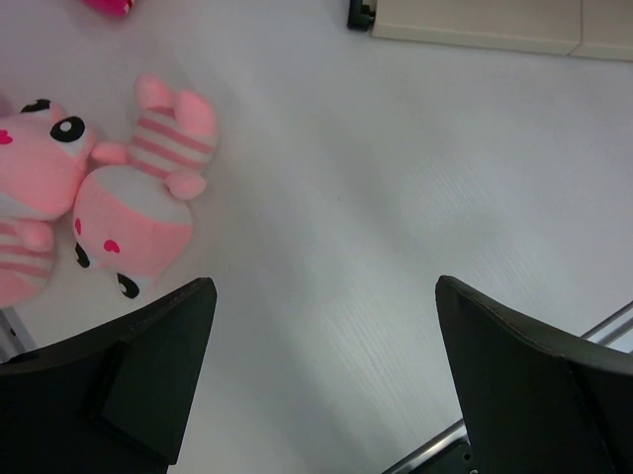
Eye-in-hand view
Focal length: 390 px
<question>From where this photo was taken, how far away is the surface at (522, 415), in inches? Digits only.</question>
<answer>3.3</answer>
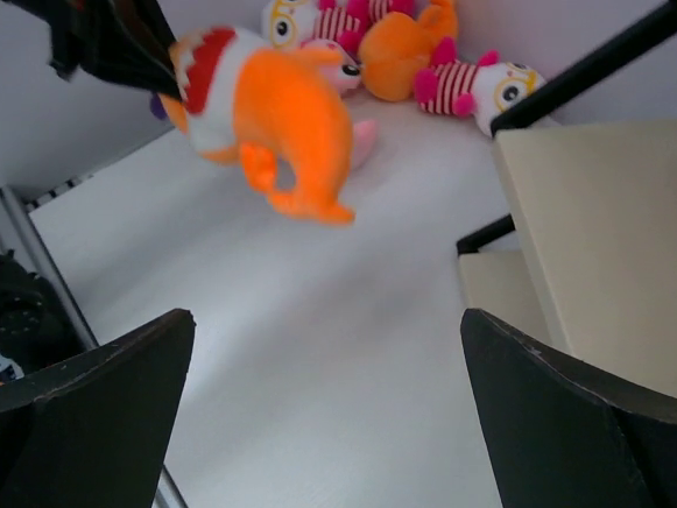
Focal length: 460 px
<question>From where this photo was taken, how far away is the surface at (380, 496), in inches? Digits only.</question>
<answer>17.8</answer>
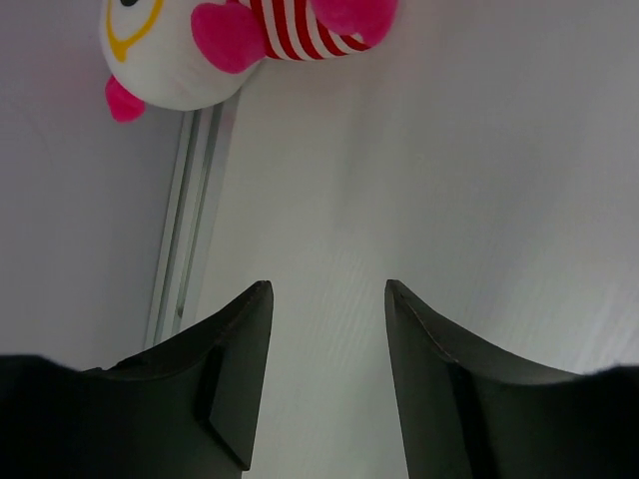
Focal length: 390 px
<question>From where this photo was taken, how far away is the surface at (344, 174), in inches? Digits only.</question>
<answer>10.4</answer>
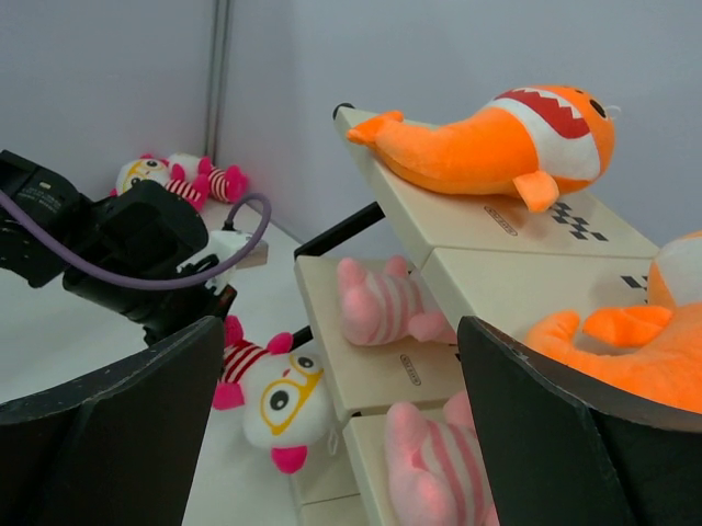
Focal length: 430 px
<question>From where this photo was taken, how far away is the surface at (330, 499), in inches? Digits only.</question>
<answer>21.1</answer>
